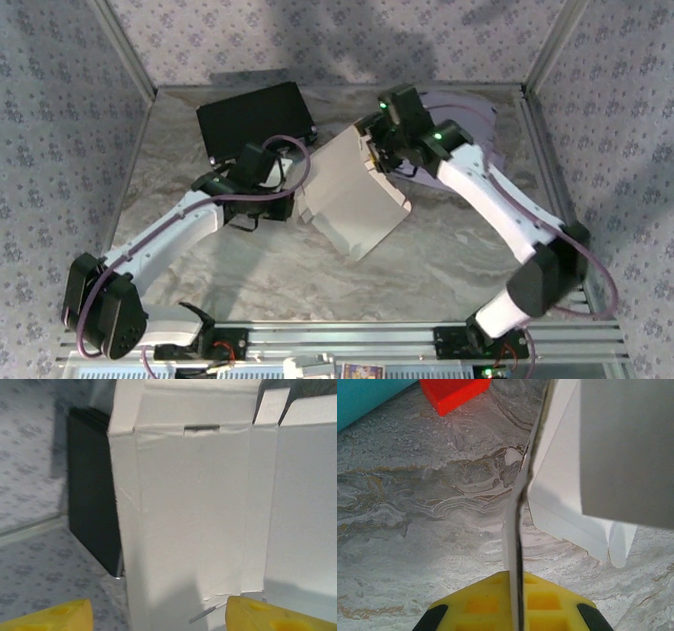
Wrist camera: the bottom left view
Q: Could you work out how far sideways the hand must move to line up with the box seen at (193, 519)? Answer in a sentence.
A: The sideways correction needed to align the end effector with the box seen at (193, 519) is 3.4 cm to the right.
Q: Left or right of the gripper: the dark case seen at (91, 495)? Answer in a sentence.
A: Compared with the jaws, the dark case seen at (91, 495) is off to the left.
Q: How much reach is still needed along the approach axis to get level with the box seen at (193, 519)? Answer in a sentence.
A: Ignoring sideways offset, the box seen at (193, 519) is ahead of the fingertips along the gripper's axis by 13.2 cm.
Q: How far in the gripper's pointing direction does the dark case seen at (91, 495) lie beyond the fingertips? Answer in a sentence.
A: Projected onto the approach axis, the distance from the fingertips to the dark case seen at (91, 495) comes to 36.9 cm.
